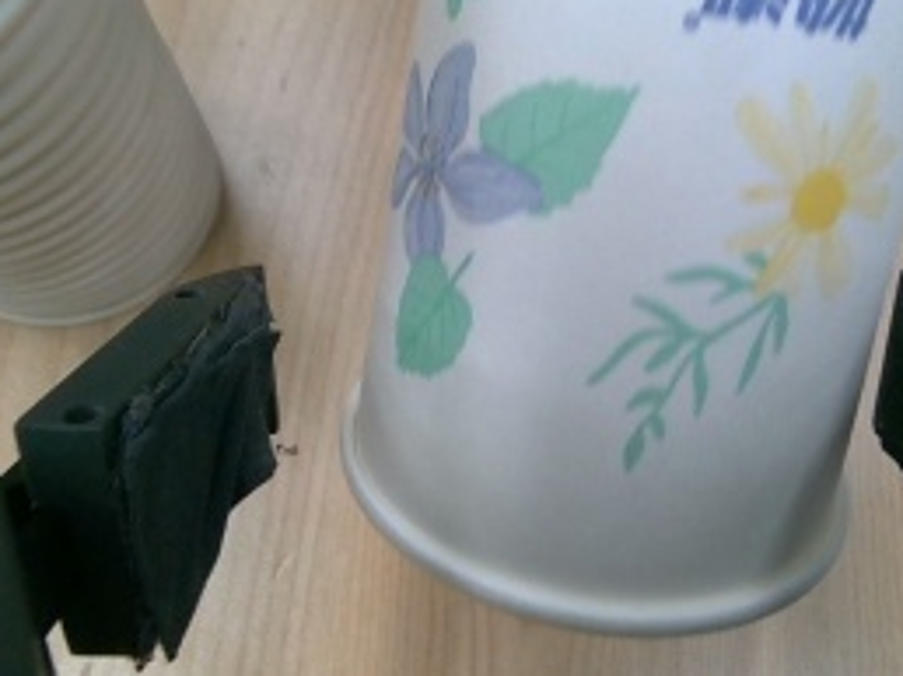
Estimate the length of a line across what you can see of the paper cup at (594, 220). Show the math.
Actual size ≈ 4.6 cm
Edges: (394, 186), (891, 271)
Apparent size = √((891 - 394)² + (271 - 186)²) = 504 px
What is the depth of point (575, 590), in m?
0.075
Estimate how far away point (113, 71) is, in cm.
12.9
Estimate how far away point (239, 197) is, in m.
0.196
